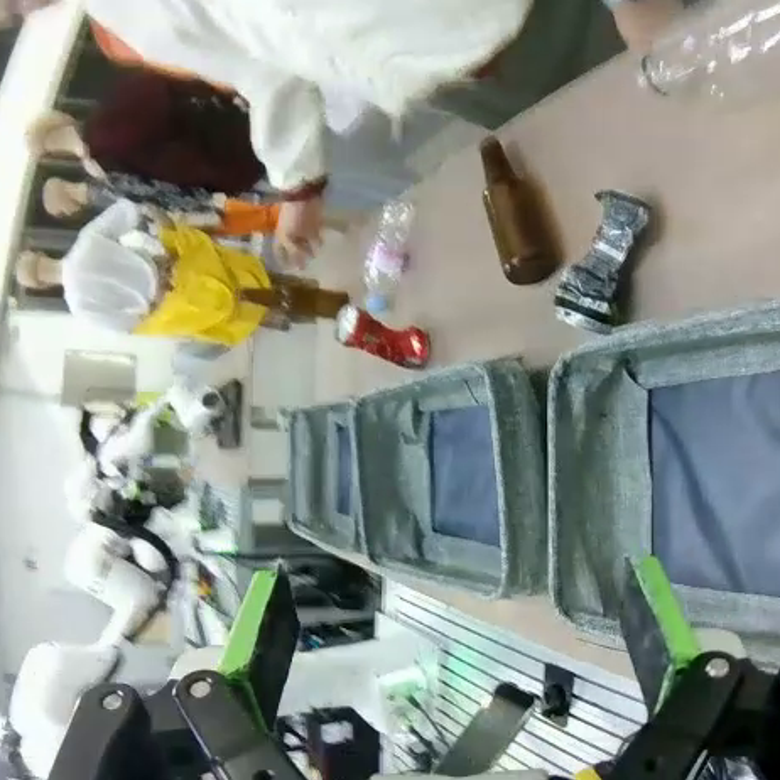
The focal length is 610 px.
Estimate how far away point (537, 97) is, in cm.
66.7
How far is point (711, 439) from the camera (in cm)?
43.1
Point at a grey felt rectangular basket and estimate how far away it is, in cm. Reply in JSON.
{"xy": [753, 446], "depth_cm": 39.8}
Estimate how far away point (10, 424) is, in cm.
458.2
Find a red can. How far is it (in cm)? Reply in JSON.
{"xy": [404, 346], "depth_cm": 80.6}
